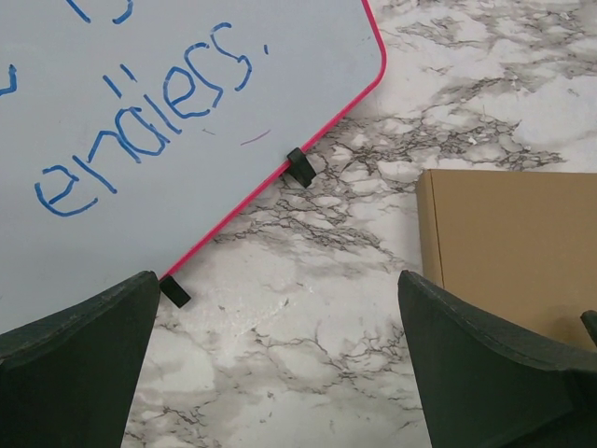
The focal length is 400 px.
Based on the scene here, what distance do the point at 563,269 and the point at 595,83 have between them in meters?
0.23

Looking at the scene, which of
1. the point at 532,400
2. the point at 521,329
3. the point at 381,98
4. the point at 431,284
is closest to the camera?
the point at 532,400

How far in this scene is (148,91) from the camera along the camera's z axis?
0.914 ft

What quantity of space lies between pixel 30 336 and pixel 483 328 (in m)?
0.10

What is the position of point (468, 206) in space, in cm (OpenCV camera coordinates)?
(14.4, -1.5, 34.1)

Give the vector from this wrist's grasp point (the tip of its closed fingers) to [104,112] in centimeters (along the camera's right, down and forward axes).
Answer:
(-12.1, -9.5, 11.8)

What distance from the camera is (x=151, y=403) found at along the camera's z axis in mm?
319

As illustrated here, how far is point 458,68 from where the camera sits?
1.403 ft

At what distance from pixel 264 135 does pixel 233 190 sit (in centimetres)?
5.2

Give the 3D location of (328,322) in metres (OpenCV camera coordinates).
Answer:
(0.025, 0.083, 0.341)

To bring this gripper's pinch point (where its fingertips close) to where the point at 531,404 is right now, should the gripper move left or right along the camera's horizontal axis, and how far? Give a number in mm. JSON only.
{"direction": "right", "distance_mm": 47}

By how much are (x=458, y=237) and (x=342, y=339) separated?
5.01 inches

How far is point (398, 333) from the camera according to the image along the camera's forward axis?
1.111ft

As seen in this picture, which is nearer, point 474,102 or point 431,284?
point 431,284

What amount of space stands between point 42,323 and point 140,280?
4.0cm

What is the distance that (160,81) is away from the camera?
28.1 cm

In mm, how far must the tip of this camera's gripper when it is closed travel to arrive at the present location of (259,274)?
208

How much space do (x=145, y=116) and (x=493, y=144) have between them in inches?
12.65

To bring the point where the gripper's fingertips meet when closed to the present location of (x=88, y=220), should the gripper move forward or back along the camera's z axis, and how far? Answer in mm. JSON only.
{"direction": "forward", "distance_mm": 133}

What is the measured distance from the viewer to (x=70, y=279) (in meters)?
0.29

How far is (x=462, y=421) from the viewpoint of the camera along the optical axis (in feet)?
0.31

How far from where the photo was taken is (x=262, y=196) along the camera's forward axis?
37.7 cm

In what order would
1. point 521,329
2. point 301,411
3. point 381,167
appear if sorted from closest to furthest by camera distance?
point 521,329, point 301,411, point 381,167

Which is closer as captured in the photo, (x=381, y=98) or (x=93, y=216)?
(x=93, y=216)

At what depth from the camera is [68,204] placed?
0.892 feet

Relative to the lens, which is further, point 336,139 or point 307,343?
point 336,139

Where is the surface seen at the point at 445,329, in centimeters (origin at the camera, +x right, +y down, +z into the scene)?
(3.8, 2.7, 10.3)
